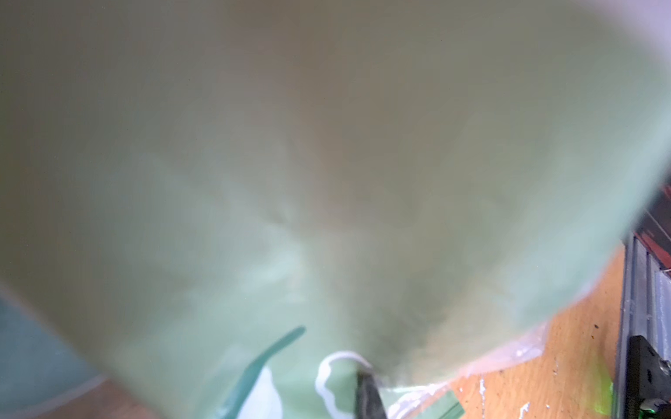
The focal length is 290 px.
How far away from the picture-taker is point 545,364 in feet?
0.747

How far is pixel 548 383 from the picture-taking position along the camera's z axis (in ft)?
0.721

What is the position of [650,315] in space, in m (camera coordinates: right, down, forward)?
(0.399, 0.126, 0.343)

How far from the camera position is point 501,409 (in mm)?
190

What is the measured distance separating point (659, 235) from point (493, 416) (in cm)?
46.1

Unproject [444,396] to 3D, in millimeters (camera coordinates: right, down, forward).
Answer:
(69, 109, 175)

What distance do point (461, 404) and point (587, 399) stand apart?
0.150m

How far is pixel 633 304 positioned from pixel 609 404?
16.6 cm

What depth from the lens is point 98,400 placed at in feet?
0.363

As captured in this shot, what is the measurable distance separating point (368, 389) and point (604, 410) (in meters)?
0.297

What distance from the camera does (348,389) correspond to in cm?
9.7

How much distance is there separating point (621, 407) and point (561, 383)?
0.085 metres

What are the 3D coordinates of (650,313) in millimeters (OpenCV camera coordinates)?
(401, 124, 344)

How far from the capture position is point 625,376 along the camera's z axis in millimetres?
267

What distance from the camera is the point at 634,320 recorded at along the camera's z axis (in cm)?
32.2

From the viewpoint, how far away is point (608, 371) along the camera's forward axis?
262mm

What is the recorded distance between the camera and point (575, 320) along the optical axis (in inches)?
10.72
